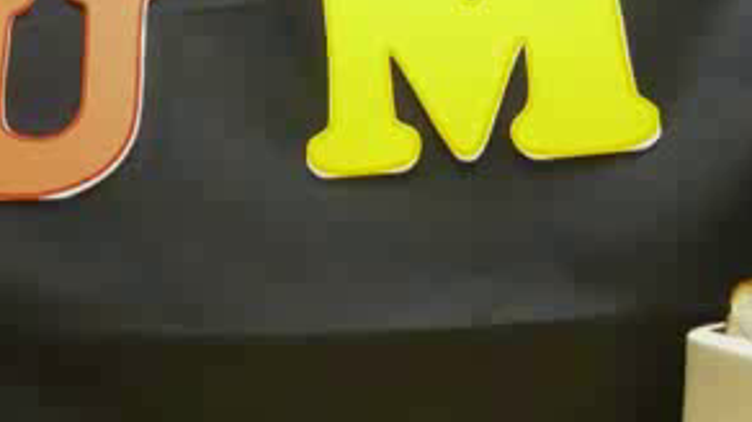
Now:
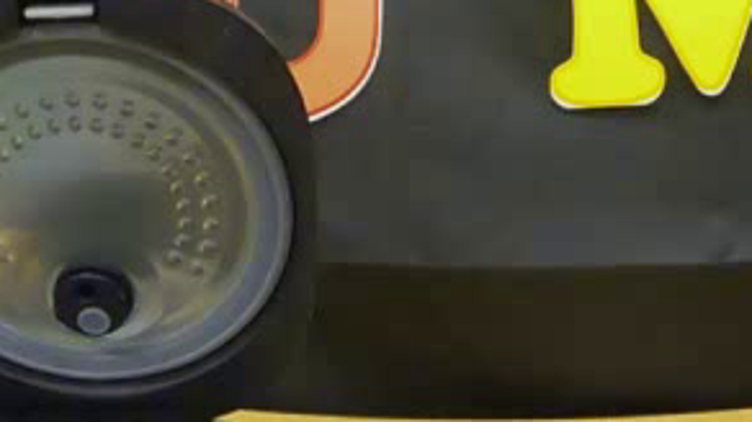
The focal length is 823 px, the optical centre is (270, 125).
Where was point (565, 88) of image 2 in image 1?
[321, 158]
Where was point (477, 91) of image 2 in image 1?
[233, 162]
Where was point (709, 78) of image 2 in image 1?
[465, 144]
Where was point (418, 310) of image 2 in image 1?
[176, 379]
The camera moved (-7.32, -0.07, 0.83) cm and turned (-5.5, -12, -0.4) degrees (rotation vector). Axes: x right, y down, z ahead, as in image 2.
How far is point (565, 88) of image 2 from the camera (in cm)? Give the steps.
Match in image 1: (321, 158)
Lens distortion: too large to triangulate
Depth by eye ≈ 73.6 cm
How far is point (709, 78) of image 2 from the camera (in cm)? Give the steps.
Match in image 1: (465, 144)
Lens distortion: too large to triangulate
Depth by eye ≈ 66.9 cm
